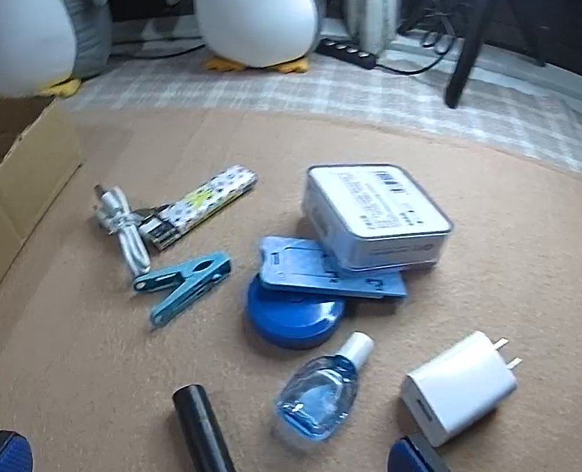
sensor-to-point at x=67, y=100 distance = 413 millimeters.
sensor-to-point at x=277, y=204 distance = 283 millimeters.
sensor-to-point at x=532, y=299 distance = 235 millimeters.
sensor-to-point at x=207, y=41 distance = 407 millimeters.
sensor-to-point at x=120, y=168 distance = 315 millimeters.
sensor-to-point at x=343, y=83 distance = 403 millimeters.
